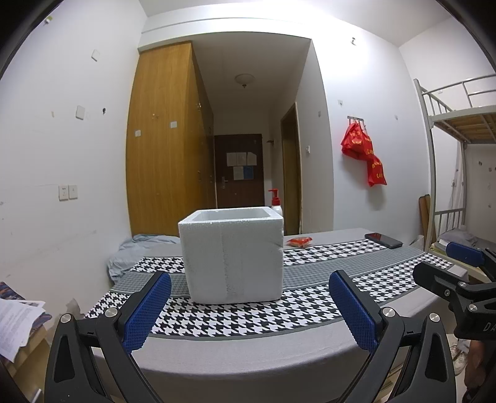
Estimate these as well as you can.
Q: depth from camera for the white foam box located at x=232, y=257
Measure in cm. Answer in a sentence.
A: From the lens, the white foam box located at x=232, y=257 is about 32.0 cm away.
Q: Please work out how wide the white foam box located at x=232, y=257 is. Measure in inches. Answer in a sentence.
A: The real width of the white foam box located at x=232, y=257 is roughly 6.9 in.
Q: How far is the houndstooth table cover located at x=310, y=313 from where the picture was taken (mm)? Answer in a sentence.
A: Looking through the camera, the houndstooth table cover located at x=310, y=313 is about 292 mm away.
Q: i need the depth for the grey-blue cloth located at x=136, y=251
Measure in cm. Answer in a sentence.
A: The camera is separated from the grey-blue cloth located at x=136, y=251 by 127.8 cm.
